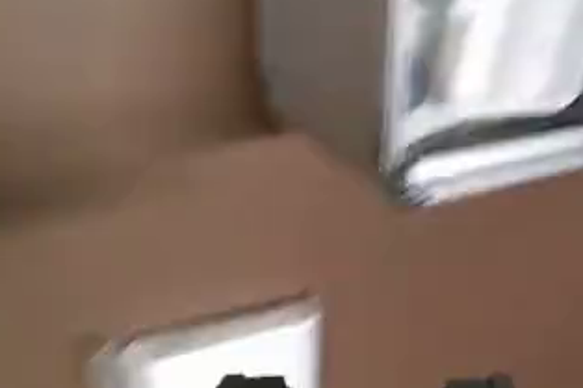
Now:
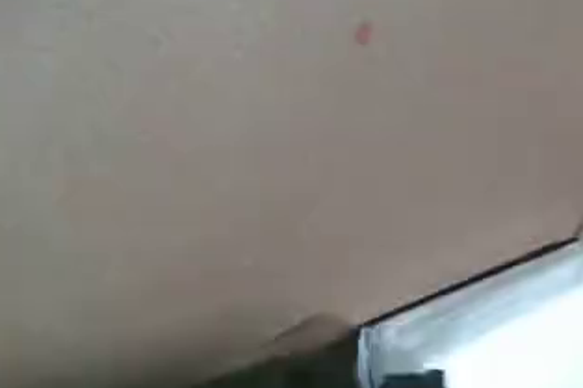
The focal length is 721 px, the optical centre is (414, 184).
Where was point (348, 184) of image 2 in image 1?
[122, 255]
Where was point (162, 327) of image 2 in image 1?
[15, 317]
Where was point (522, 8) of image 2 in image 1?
[237, 166]
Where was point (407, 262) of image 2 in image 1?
[168, 296]
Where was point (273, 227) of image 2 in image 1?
[77, 274]
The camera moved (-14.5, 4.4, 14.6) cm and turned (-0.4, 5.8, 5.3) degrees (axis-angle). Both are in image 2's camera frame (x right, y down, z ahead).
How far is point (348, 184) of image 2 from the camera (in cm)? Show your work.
Match in image 1: (122, 255)
Lens distortion: small
With the camera's turn undone = (122, 255) rotated by (0.4, -5.8, -5.3) degrees = (42, 285)
Parallax in x = 42 - 348 = -306 px
Pixels from centre = 42 - 414 = -372 px
Depth = (focal length · move right - pixels from centre · move ahead) / parallax = (721 · (-14.5) - (-372) · 14.6) / (-306) = (-10454.5 - (-5431.2)) / (-306) = -5023.3 / (-306) = 16.4 cm
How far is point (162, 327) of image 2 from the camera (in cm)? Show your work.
Match in image 1: (15, 317)
Lens distortion: small
With the camera's turn undone = (15, 317) rotated by (0.4, -5.8, -5.3) degrees = (-70, 362)
Parallax in x = -70 - 162 = -232 px
Pixels from centre = -70 - 414 = -484 px
Depth = (focal length · move right - pixels from centre · move ahead) / parallax = (721 · (-14.5) - (-484) · 14.6) / (-232) = (-10454.5 - (-7066.4)) / (-232) = -3388.1 / (-232) = 14.6 cm
